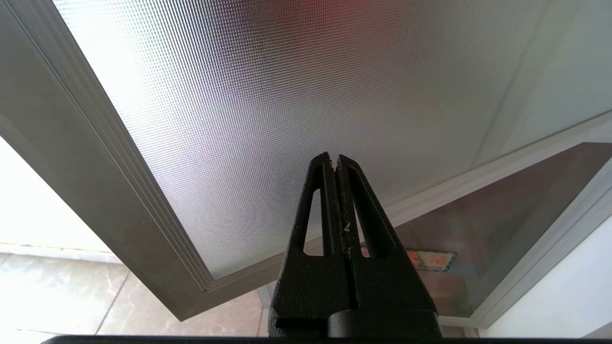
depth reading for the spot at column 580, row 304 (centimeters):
56.7
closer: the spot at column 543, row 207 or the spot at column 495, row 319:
spot at column 543, row 207
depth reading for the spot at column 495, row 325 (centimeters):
87.7
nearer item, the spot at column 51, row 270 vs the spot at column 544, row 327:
spot at column 544, row 327
